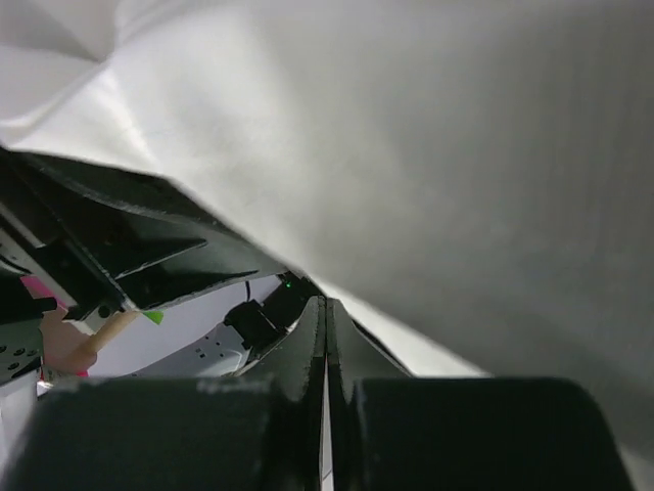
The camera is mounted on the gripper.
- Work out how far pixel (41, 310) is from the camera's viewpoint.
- 24.7 centimetres
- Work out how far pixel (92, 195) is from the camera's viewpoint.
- 15.9 centimetres
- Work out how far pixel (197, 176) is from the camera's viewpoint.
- 16.0 centimetres
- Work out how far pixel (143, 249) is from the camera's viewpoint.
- 18.6 centimetres
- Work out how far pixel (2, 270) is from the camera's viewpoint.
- 21.9 centimetres
